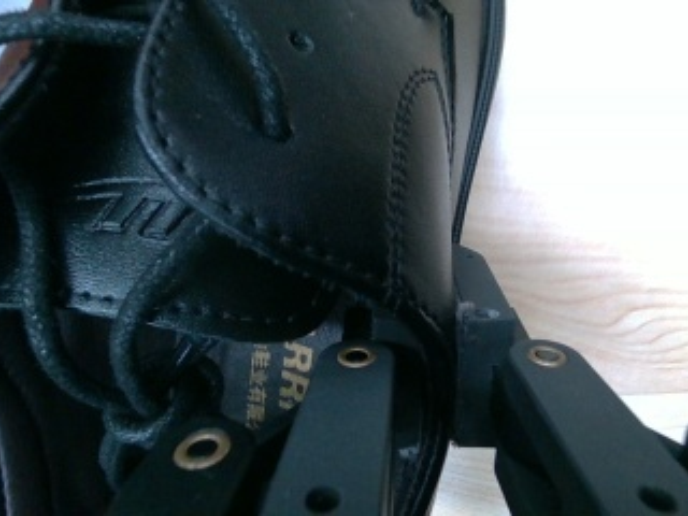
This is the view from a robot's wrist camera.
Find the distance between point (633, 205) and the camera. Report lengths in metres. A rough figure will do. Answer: 0.19
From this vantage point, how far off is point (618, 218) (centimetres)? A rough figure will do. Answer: 19
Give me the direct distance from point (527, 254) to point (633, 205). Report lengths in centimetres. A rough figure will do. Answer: 5
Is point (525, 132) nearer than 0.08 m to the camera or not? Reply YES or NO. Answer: NO
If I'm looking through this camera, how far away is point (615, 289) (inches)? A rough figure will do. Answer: 8
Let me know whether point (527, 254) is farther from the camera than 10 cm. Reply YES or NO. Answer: YES
